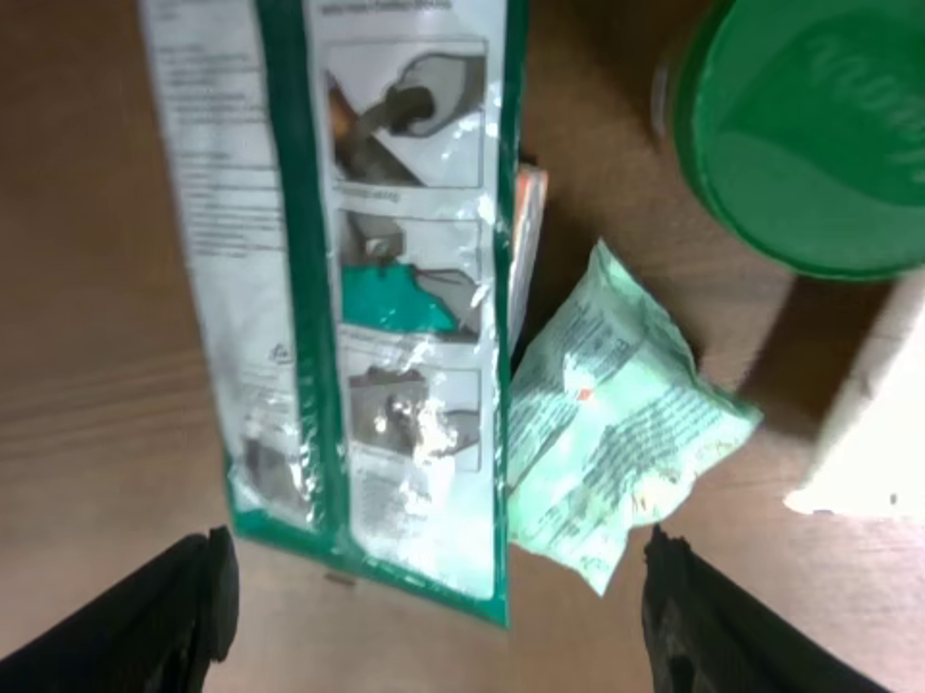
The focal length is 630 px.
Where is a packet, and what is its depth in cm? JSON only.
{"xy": [623, 424], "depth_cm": 20.8}
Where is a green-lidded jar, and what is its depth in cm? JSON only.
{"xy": [858, 104], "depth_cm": 11.2}
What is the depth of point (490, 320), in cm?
19.3
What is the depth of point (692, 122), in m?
0.12
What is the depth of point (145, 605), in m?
0.07
